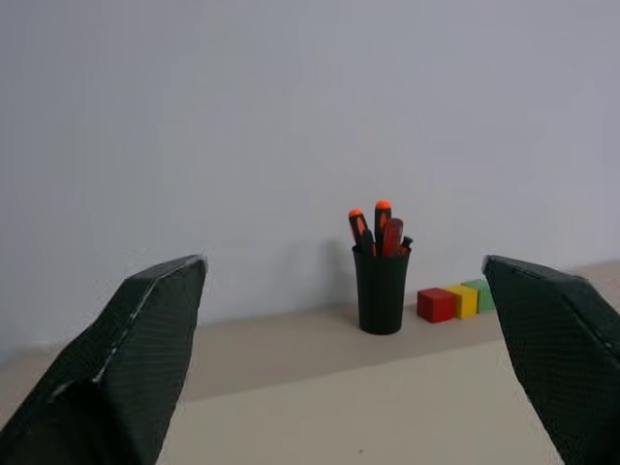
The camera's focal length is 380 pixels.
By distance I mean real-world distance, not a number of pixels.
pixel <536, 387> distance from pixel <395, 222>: 42.9 centimeters
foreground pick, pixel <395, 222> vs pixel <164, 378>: pixel <164, 378>
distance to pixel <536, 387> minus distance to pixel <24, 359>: -40.6 centimeters
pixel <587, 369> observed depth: 6.4 centimeters
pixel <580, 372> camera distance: 6.6 centimeters
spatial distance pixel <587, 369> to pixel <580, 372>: 0.2 centimeters
